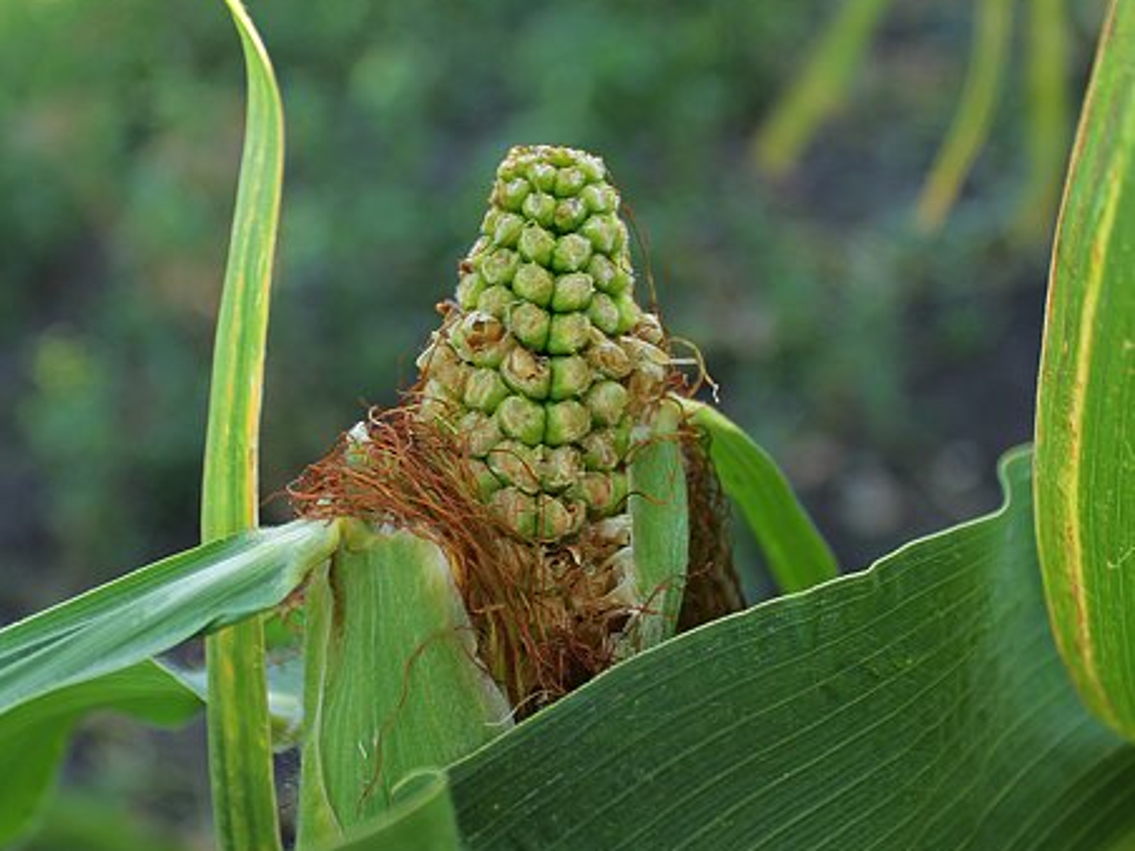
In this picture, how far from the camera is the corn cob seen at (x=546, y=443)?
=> 52.0 centimeters
